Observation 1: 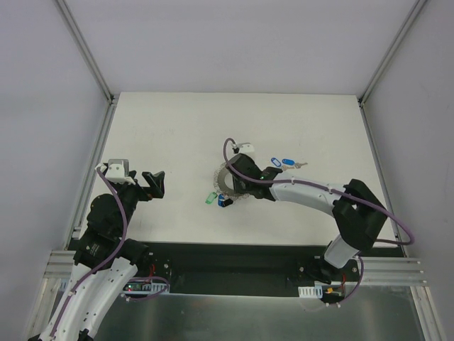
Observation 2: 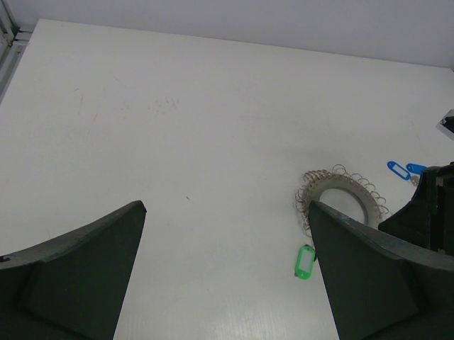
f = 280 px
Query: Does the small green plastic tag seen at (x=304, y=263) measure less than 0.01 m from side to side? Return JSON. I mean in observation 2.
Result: {"answer": false}
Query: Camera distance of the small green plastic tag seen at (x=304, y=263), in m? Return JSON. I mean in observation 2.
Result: {"answer_m": 0.391}
